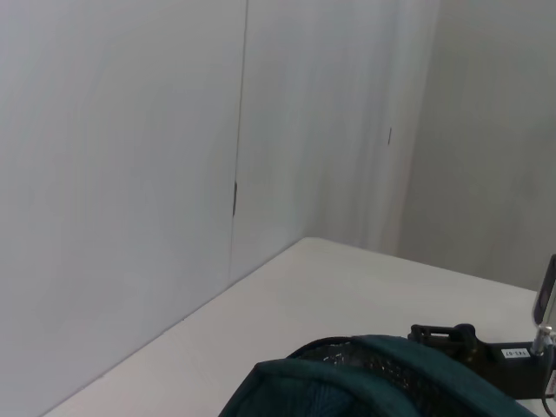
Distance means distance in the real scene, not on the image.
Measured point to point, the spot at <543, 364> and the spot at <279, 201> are 0.408m apart.
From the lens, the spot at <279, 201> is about 0.788m away.
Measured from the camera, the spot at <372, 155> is 1.191m away.
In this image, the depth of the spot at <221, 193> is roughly 0.628m.
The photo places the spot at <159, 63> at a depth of 0.475m.
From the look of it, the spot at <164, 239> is 0.544m from the camera.
